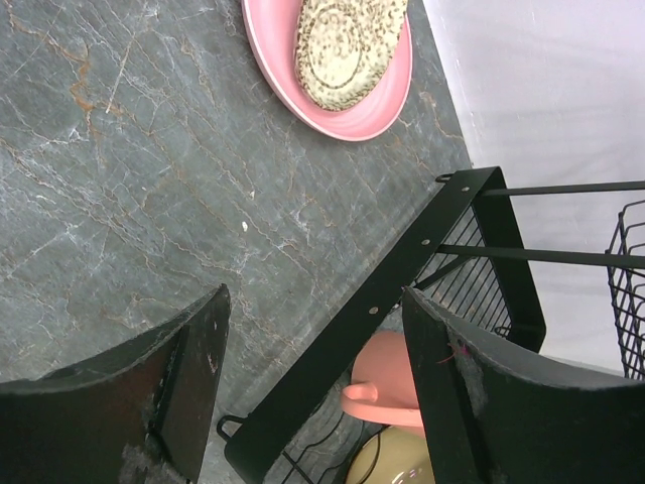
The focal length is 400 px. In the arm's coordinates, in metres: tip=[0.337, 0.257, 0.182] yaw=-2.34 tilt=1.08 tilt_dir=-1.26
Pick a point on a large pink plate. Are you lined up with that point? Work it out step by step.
Large pink plate: pixel (269, 19)
Where the gripper would land, going straight down: (159, 277)
Gap right in the image ≈ 0.080 m
Gap up in the image ≈ 0.207 m
Image right, in the arm's axes = (cos(yaw), sin(yaw)) = (cos(-2.34), sin(-2.34)) = (-0.696, -0.718)
Image up, in the arm's axes = (-sin(yaw), cos(yaw)) = (0.718, -0.696)
Move = gap right * image right + gap up * image up = 0.080 * (-0.696, -0.718) + 0.207 * (0.718, -0.696) = (0.093, -0.202) m
Target = tip + move = (0.337, 0.257) + (0.093, -0.202) = (0.430, 0.055) m
Length of the move = sqrt(0.093^2 + (-0.202)^2) = 0.222 m
Lined up (within 0.02 m)? 0.222 >= 0.02, so no
